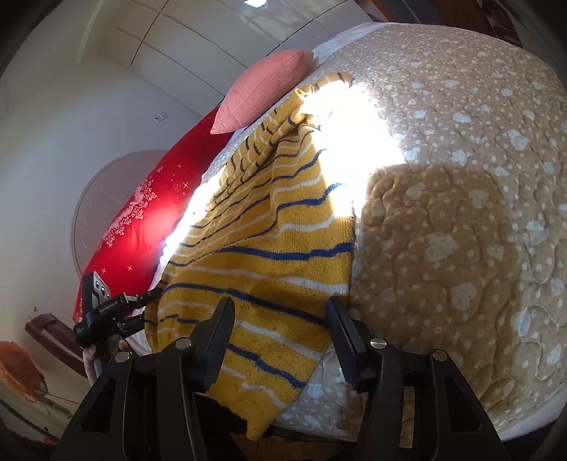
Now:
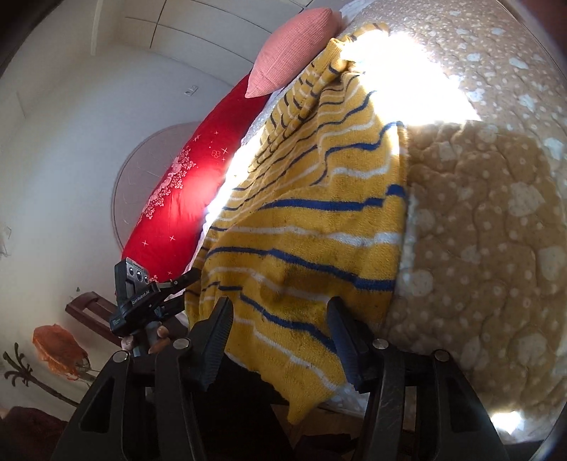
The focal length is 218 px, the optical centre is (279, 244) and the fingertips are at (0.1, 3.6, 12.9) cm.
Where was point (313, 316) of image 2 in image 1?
[263, 346]
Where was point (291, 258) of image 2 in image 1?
[244, 297]
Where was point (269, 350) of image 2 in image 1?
[225, 376]
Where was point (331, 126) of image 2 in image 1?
[284, 180]
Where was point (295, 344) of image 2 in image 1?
[247, 370]
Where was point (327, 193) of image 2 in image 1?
[276, 245]
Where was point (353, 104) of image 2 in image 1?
[304, 160]
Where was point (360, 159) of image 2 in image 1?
[306, 214]
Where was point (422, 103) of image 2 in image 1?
[363, 161]
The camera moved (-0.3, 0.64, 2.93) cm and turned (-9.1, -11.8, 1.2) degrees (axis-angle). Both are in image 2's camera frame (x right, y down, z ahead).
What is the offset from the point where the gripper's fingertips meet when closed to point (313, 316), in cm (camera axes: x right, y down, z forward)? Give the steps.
Match in image 1: (263, 346)
Lens distortion: too large to triangulate
Depth ≈ 12.8 cm
Right of the camera ≈ 2.1 cm
Down from the camera ≈ 4.4 cm
Offset = (right, down, depth) - fingertips = (2.1, 4.4, 12.8) - (0.1, 3.6, 12.9) = (2.0, 0.8, -0.1) cm
Between the fingers? yes
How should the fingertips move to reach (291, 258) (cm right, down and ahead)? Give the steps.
Match in image 1: (244, 297)
Lens distortion: small
Corrected for the turn = (244, 297) rotated by (9.1, 11.8, -1.2) degrees = (290, 261)
Disparity in y = 261 - 258 = 3 px, too small to triangulate
Depth ≈ 15.7 cm
Right of the camera = (x - centre x) · depth / focal length = (291 - 279) · 15.7 / 218 = 0.9 cm
Down from the camera = (y - centre y) · depth / focal length = (258 - 244) · 15.7 / 218 = 1.0 cm
Offset = (right, down, depth) - fingertips = (0.9, 1.0, 15.7) - (0.1, 3.6, 12.9) = (0.8, -2.6, 2.8) cm
Between the fingers? no
